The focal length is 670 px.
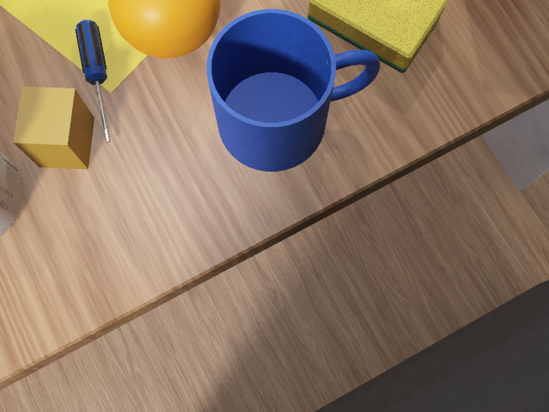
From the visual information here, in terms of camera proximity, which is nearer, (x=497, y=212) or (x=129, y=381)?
(x=129, y=381)

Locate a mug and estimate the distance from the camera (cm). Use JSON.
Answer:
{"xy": [277, 87], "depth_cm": 51.5}

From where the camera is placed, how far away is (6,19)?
535 mm

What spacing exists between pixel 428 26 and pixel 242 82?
0.478 ft

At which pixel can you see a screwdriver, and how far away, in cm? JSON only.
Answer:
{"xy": [93, 61], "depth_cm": 50.6}

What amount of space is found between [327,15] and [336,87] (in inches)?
2.44

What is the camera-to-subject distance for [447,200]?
3.697ft

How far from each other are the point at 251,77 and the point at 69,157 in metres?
0.15

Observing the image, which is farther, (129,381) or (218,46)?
(129,381)

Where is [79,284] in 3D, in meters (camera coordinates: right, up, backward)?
(-0.139, -0.056, -0.480)

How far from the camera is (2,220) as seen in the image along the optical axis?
1.543ft

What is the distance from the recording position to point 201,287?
1089 mm

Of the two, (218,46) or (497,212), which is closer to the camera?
(218,46)

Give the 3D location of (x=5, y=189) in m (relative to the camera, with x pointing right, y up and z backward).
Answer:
(-0.183, 0.011, -0.459)

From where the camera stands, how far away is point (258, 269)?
3.597ft

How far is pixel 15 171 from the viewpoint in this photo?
1.599 ft

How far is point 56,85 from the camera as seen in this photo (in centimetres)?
52.0

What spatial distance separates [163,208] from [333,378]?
64.2 centimetres

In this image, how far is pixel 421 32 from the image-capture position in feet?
1.65
